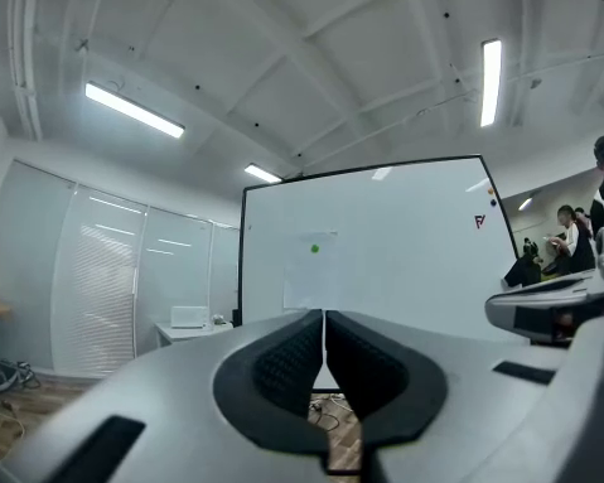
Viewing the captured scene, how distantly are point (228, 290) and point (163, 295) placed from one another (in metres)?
1.204

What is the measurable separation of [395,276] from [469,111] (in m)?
3.660

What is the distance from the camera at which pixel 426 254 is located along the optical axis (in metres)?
0.638

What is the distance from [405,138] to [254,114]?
290.6 centimetres

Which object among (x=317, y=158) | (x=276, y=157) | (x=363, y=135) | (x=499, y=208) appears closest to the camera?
(x=499, y=208)

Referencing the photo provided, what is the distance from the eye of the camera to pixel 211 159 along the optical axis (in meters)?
3.450

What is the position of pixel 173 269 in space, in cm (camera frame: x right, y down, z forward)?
(-201.4, 47.1, 275.9)

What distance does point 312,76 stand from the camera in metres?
1.932

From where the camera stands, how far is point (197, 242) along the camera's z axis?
312.0 cm

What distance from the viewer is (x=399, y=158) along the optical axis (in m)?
3.346

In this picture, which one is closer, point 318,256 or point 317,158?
point 318,256

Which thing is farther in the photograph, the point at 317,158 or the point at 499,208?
the point at 317,158

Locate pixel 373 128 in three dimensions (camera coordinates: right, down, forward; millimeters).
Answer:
(1320, -2116, 3000)

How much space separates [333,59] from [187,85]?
2072 millimetres

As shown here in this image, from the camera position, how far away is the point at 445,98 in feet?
6.386

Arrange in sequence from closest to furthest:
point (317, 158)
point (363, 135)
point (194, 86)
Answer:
point (194, 86)
point (363, 135)
point (317, 158)

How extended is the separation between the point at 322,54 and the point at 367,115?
1.345 metres

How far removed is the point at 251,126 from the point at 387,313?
131.69 inches

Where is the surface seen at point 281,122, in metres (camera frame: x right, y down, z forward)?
(-0.384, -2.001, 2.866)

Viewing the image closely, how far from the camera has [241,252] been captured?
0.861m

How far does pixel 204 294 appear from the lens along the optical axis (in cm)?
313.8

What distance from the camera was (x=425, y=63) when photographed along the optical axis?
62.49 inches

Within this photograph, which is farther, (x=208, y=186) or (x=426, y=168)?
(x=208, y=186)
